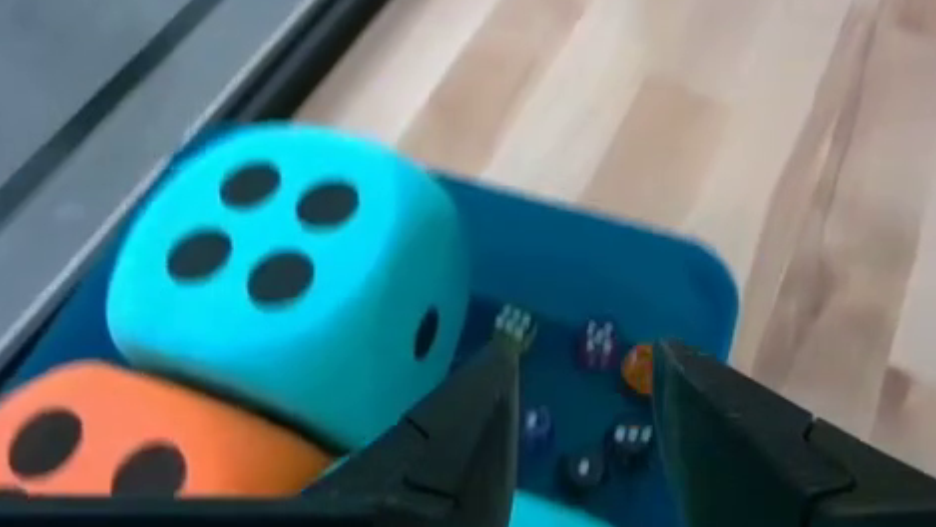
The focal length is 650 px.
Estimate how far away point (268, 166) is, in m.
0.19
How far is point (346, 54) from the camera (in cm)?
32.3
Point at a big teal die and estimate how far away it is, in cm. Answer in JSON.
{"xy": [288, 288], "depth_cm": 16.3}
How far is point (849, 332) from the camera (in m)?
0.24
